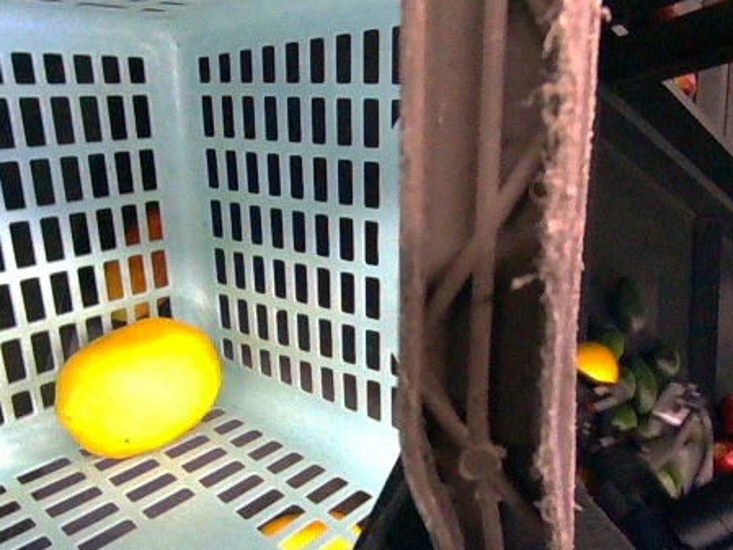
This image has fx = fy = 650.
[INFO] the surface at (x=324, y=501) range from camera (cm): 29.5
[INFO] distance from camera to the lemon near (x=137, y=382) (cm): 30.8
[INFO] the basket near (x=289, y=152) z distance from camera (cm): 30.4
